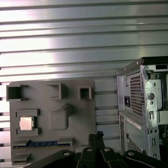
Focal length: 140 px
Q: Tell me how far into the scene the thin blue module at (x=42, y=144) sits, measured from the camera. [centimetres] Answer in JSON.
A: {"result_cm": 34.1}
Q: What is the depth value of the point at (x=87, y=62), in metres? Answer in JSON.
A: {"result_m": 0.371}
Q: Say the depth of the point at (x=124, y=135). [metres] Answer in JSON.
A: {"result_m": 0.306}
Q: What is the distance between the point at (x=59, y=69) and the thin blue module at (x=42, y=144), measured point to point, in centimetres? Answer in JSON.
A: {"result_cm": 19.2}
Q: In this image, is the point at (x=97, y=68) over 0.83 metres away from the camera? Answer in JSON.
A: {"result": false}
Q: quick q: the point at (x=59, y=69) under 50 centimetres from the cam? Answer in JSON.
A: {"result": true}
